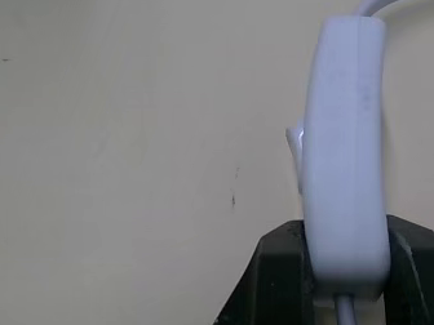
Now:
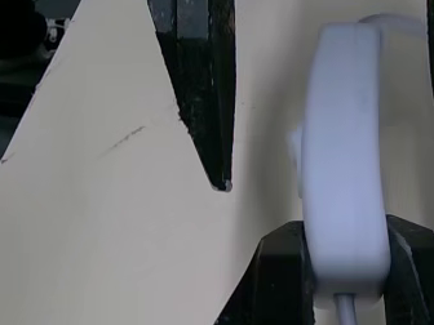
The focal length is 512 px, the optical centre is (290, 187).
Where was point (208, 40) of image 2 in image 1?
moved
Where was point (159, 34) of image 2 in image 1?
moved
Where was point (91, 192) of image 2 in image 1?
out of view
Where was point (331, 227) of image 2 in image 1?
moved
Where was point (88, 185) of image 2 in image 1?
out of view
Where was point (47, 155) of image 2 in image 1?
out of view
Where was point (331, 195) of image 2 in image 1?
moved
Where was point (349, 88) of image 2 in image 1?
moved
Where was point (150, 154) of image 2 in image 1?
out of view
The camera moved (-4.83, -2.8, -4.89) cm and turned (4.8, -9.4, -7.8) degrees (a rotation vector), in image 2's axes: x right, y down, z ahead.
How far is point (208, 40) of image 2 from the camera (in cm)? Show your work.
In image 1: it moved, so can't triangulate
Depth: about 10.0 cm
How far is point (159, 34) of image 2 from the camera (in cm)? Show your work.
In image 1: it moved, so can't triangulate
Depth: about 10.0 cm
